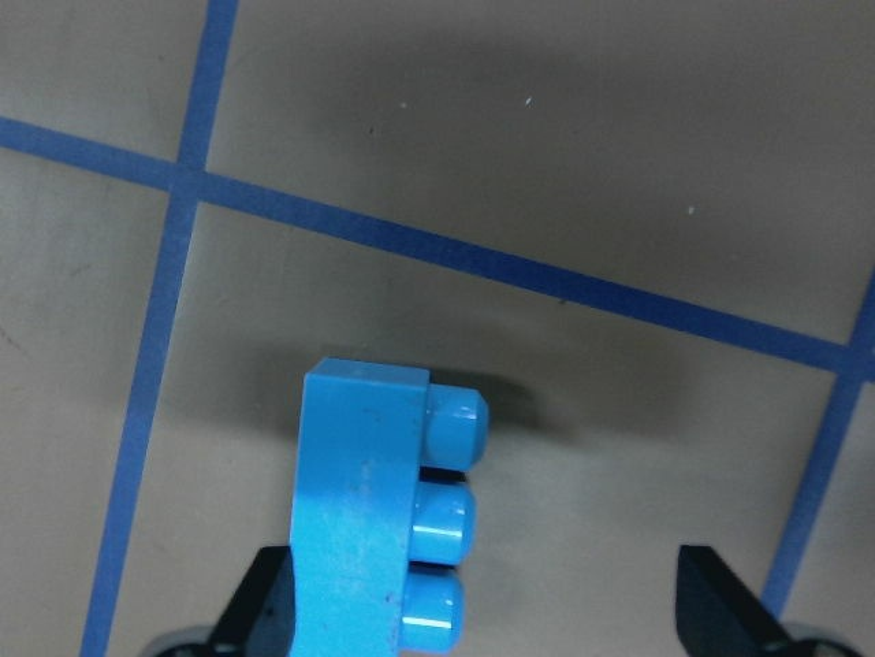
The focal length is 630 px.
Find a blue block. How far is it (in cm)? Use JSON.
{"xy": [378, 423], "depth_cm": 19.3}
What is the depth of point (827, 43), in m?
0.203
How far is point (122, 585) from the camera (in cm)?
23.2
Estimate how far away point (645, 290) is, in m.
0.214
